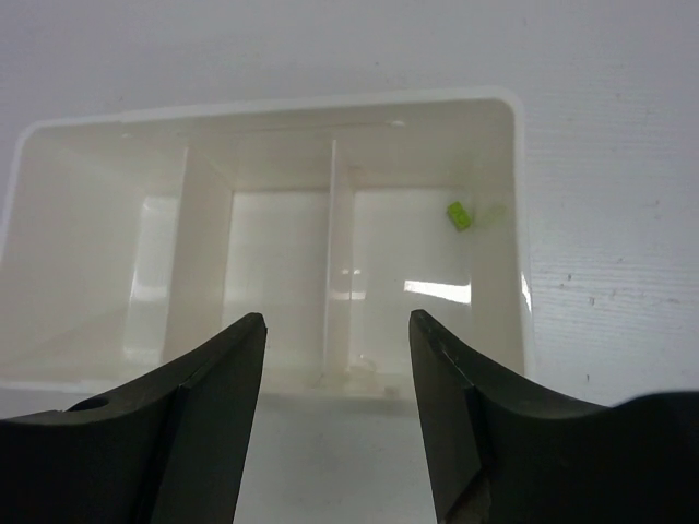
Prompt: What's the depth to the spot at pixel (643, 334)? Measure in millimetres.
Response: 246

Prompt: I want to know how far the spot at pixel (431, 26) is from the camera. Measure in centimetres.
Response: 30.8

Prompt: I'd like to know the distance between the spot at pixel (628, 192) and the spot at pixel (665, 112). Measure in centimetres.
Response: 5.8

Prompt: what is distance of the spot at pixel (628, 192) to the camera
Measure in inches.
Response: 10.3

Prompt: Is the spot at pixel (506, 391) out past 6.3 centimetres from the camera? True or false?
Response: true

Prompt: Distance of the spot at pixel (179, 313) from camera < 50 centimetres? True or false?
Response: true

